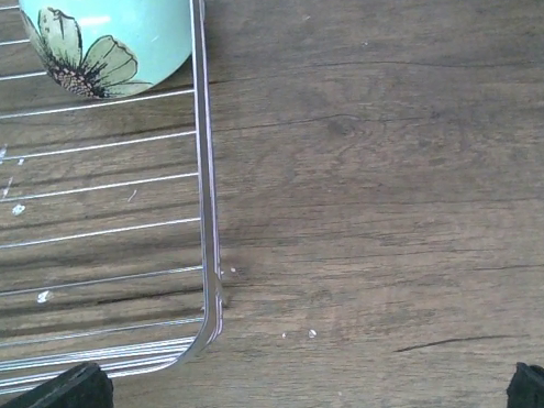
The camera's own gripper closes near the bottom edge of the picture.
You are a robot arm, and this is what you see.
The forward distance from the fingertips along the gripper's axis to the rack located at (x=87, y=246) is 7.2 inches.
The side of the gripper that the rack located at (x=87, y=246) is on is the left.
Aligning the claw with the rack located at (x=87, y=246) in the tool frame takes 5.9 inches to the left and 2.2 inches down.
